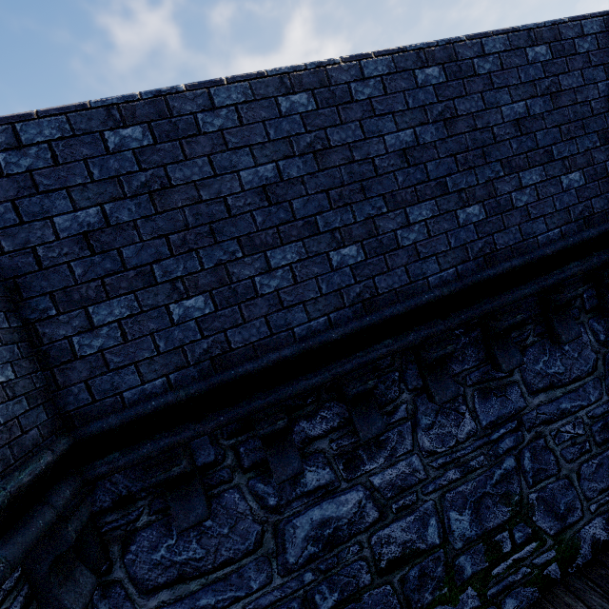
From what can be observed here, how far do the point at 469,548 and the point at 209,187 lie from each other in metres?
5.17

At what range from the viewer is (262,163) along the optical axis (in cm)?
278

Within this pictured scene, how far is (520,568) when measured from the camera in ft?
13.2

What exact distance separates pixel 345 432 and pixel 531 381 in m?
2.67

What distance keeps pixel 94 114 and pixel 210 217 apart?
1.19 meters

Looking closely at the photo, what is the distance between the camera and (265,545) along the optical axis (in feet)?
10.7

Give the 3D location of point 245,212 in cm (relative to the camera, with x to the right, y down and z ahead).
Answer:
(-53, -83, 274)

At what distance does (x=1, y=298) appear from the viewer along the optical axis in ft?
7.33

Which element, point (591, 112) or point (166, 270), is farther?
point (591, 112)

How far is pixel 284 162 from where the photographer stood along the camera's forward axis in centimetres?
282

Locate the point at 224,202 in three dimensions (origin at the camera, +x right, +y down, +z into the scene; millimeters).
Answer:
(-712, -906, 2697)

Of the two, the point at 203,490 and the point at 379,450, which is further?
the point at 379,450

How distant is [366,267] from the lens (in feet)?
9.86

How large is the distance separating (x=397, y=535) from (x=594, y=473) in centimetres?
311

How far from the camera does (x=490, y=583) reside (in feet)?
12.8

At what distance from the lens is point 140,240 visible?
2.54 metres

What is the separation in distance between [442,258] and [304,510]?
10.2 ft

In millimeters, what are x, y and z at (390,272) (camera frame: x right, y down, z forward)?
(866, -321, 3062)

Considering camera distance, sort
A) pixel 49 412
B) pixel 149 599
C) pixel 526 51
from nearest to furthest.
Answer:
pixel 49 412
pixel 149 599
pixel 526 51

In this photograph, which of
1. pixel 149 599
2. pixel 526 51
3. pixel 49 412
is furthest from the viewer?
pixel 526 51

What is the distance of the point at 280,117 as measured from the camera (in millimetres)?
2814

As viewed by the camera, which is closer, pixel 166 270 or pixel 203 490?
pixel 166 270

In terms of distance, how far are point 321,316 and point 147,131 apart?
2.18 meters
